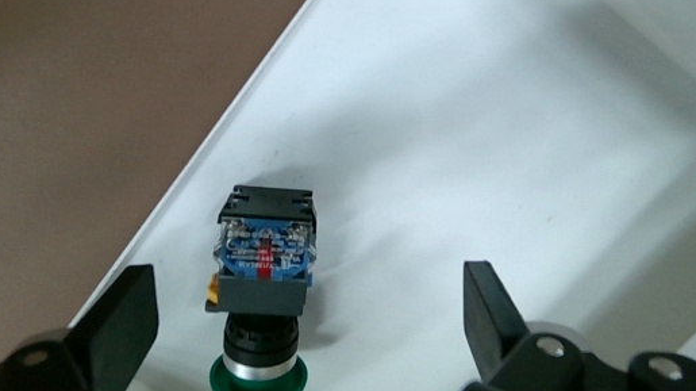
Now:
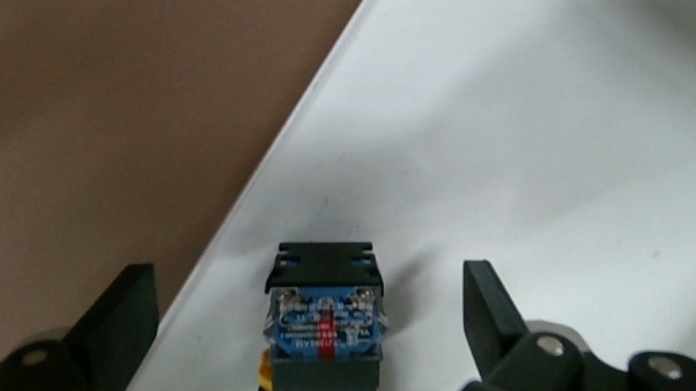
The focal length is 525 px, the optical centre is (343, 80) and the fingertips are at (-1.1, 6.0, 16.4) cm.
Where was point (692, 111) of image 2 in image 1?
[587, 100]
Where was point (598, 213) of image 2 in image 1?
[503, 180]
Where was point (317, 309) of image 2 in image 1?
[258, 237]
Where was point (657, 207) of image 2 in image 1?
[553, 179]
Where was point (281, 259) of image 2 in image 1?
[234, 197]
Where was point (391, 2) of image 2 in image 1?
out of view
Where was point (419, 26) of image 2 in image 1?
[364, 9]
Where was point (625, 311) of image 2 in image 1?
[519, 265]
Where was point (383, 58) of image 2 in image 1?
[331, 34]
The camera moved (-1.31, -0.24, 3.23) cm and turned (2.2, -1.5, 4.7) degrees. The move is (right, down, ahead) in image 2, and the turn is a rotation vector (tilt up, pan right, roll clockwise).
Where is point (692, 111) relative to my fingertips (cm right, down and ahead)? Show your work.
Same point in image 1: (587, 100)
Lens distortion: small
Corrected for the turn = (587, 100) rotated by (-2.2, 1.5, -4.7) degrees = (606, 100)
Parallax in x = 606 - 692 = -86 px
Pixels from centre = 606 - 343 = 263 px
Depth = (focal length * move right - pixels from centre * move ahead) / parallax = (525 * (-1.31) - 263 * 3.23) / (-86) = (-687.75 - 849.49) / (-86) = -1537.24 / (-86) = 17.9 cm
Right of the camera = (x - centre x) * depth / focal length = (692 - 343) * 17.9 / 525 = 11.9 cm
Down from the camera = (y - centre y) * depth / focal length = (111 - 80) * 17.9 / 525 = 1.1 cm
Offset = (right, down, depth) - fingertips = (11.9, 1.1, 17.9) - (-1.1, 6.0, 16.4) = (13.0, -4.9, 1.5) cm
If I closed now, would that point be between the fingertips? no
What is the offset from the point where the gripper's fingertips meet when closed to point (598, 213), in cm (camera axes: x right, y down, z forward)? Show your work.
Same point in image 1: (503, 180)
Lens distortion: small
Corrected for the turn = (503, 180) rotated by (-2.2, 1.5, -4.7) degrees = (528, 188)
Parallax in x = 528 - 598 = -70 px
Pixels from centre = 528 - 343 = 185 px
Depth = (focal length * move right - pixels from centre * move ahead) / parallax = (525 * (-1.31) - 185 * 3.23) / (-70) = (-687.75 - 597.55) / (-70) = -1285.3 / (-70) = 18.4 cm
Right of the camera = (x - centre x) * depth / focal length = (598 - 343) * 18.4 / 525 = 8.9 cm
Down from the camera = (y - centre y) * depth / focal length = (213 - 80) * 18.4 / 525 = 4.7 cm
Offset = (right, down, depth) - fingertips = (8.9, 4.7, 18.4) - (-1.1, 6.0, 16.4) = (10.0, -1.3, 2.0) cm
If I closed now, would that point be between the fingertips? no
